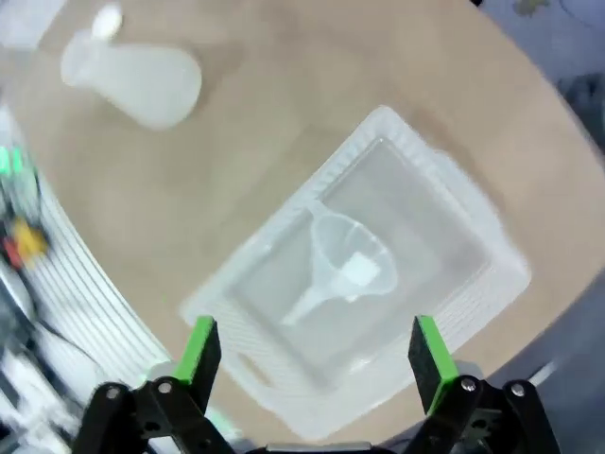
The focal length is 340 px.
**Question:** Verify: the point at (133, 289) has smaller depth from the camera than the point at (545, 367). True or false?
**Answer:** True.

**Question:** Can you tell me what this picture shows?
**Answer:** A gripper with black and green fingers is above a brown surface with a white tray holding a translucent funnel, and a frosted flask-shaped container nearby.

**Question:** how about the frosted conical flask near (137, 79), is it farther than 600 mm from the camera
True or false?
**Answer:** False.

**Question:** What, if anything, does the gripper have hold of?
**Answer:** The gripper is open and isn't holding anything.

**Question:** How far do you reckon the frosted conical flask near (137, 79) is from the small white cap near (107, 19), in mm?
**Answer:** 234

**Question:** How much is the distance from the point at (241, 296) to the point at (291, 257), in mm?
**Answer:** 81

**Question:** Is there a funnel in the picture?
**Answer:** Yes, a translucent one.

